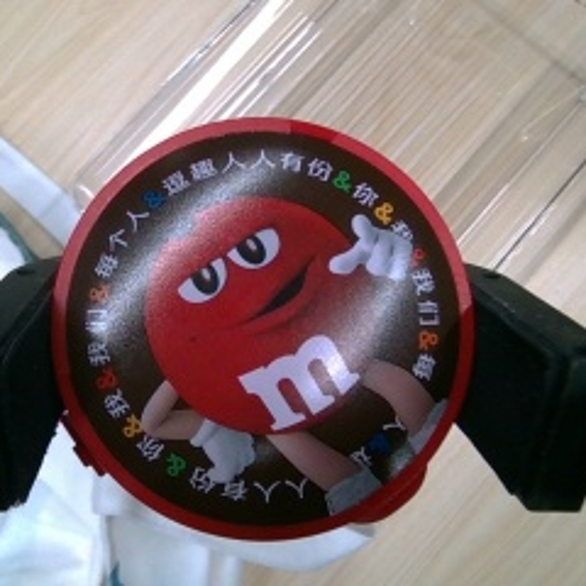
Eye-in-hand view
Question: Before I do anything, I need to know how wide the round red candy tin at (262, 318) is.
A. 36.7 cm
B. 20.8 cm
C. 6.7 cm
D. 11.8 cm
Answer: C

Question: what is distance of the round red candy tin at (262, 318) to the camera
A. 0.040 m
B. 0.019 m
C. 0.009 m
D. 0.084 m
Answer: D

